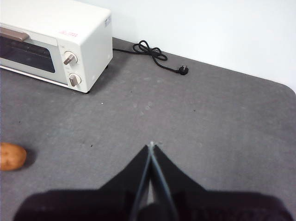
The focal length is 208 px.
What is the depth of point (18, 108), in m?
0.606
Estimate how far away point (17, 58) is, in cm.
62.5
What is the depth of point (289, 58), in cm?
78.0
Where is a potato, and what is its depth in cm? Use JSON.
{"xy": [11, 156], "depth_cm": 46.3}
